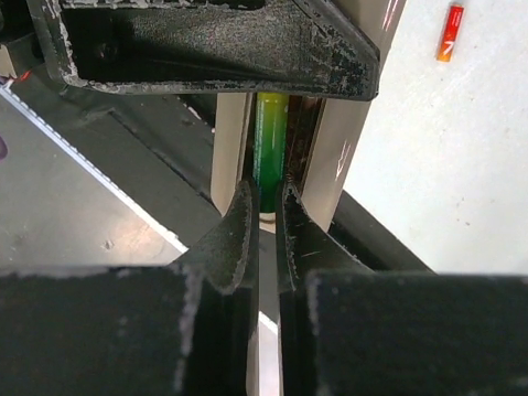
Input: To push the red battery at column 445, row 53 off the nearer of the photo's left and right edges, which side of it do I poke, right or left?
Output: left
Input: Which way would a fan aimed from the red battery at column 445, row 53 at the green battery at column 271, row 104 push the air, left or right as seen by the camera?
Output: left
